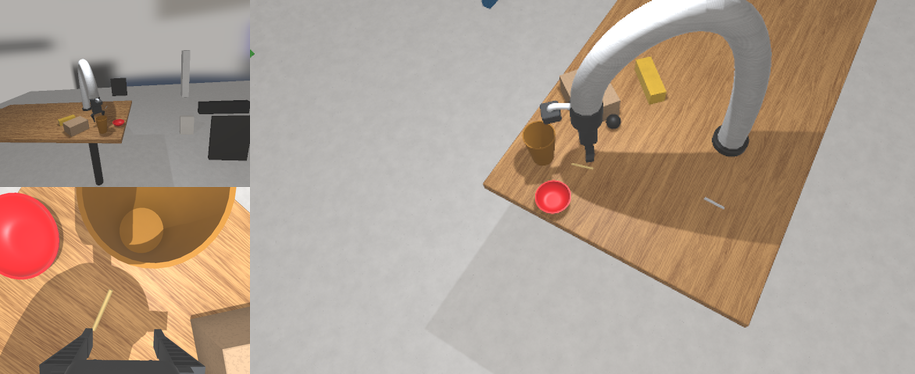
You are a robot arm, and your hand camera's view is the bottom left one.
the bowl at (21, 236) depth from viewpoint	0.181 m
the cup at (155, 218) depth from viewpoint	0.173 m
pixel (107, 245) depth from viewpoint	0.081 m
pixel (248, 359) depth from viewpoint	0.121 m
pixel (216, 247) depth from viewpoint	0.178 m
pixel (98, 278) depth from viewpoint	0.187 m
